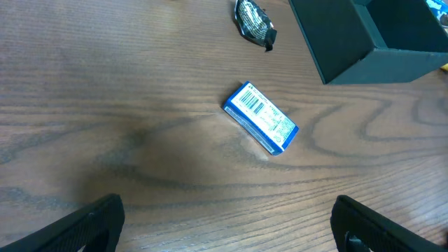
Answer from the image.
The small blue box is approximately 39 mm in width.
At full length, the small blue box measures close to 75 mm.
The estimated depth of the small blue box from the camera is 230 mm.
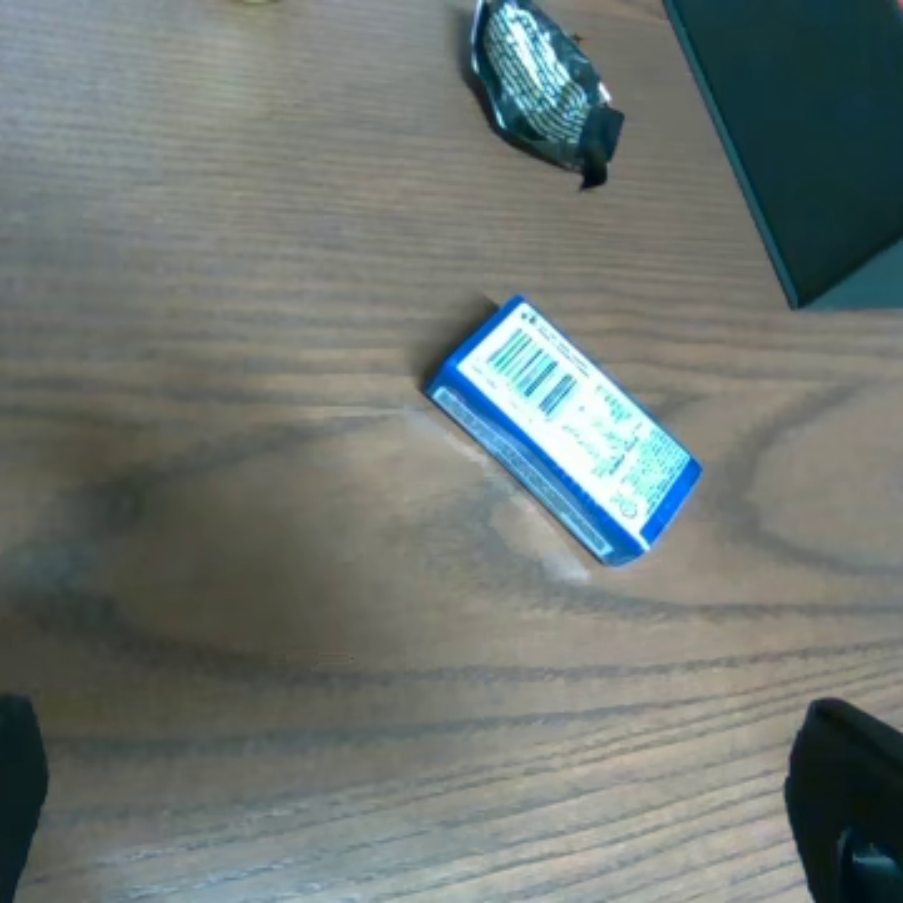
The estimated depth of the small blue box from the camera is 227 mm.
